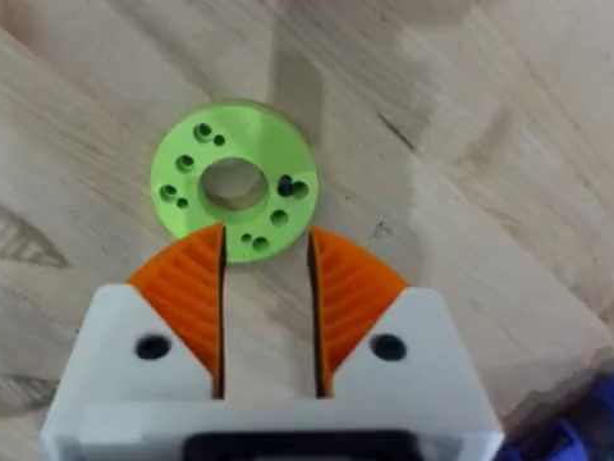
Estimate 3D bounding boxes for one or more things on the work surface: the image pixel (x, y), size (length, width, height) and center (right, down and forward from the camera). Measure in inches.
- green ring with holes: [253, 132], [3.4, 3.2, 0.8], [-1.4, -1.1, 9.7] in

